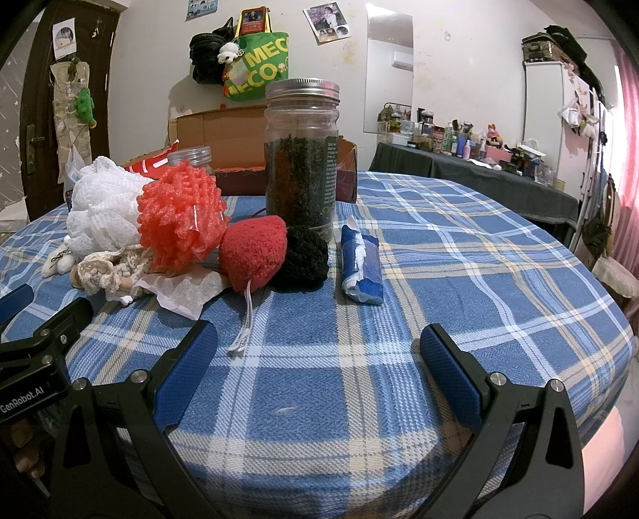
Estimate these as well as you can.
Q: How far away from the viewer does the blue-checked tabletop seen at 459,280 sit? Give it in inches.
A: Roughly 6.1 in
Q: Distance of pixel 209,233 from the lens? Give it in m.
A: Roughly 0.114 m
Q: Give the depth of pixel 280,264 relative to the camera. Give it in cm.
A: Roughly 12.5 cm
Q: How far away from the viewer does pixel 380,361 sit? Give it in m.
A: Roughly 0.100 m
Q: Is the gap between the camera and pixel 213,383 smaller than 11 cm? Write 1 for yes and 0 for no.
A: 1
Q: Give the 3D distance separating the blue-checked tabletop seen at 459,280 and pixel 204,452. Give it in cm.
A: Roughly 17.9 cm
